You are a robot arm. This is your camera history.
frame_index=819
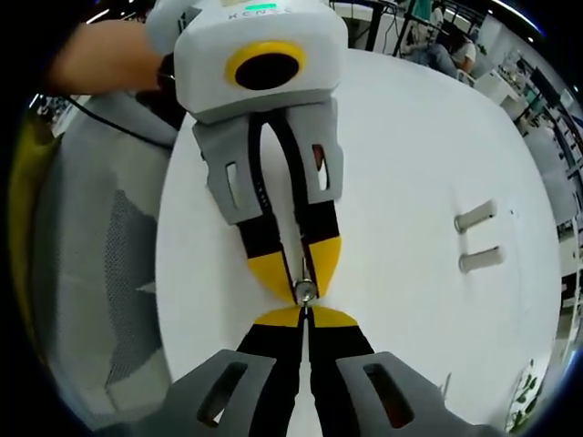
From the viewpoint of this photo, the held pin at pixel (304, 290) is 0.113m away.
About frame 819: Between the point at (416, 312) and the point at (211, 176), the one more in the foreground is the point at (211, 176).
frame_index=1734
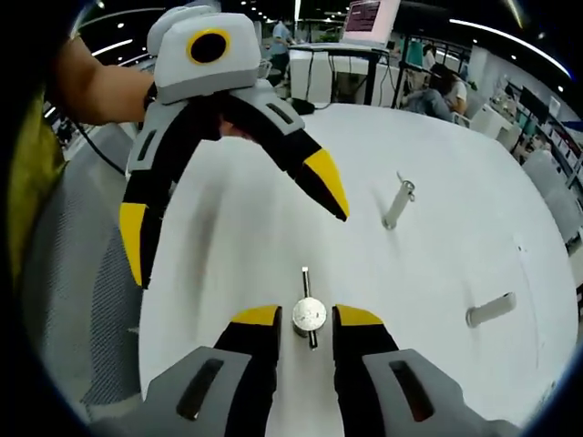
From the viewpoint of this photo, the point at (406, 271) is 0.176m away.
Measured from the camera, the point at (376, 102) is 1.582m away.
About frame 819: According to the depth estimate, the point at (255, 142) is 0.107m from the camera.
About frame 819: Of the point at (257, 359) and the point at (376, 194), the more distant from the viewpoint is the point at (376, 194).
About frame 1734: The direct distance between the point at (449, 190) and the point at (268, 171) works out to 0.297m.
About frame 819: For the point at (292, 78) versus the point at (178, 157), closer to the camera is the point at (292, 78).
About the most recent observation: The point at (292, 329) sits 0.148m from the camera.
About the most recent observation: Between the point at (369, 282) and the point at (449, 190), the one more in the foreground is the point at (369, 282).
